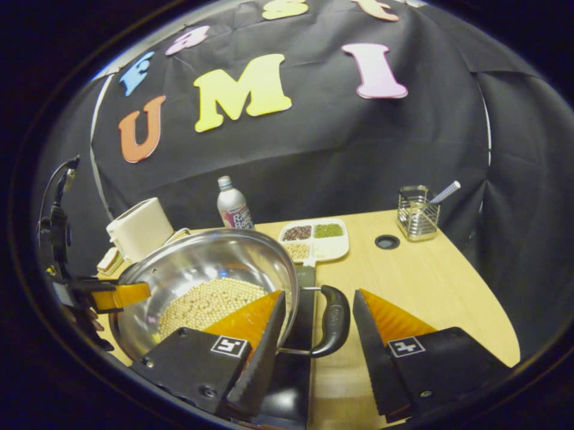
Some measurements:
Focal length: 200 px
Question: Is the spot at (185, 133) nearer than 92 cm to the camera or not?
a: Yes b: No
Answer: a

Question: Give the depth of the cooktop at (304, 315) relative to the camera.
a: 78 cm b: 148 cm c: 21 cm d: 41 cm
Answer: c

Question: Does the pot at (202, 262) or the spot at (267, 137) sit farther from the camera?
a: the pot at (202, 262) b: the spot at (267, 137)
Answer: b

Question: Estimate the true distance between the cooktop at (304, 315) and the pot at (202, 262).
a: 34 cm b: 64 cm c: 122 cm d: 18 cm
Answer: d

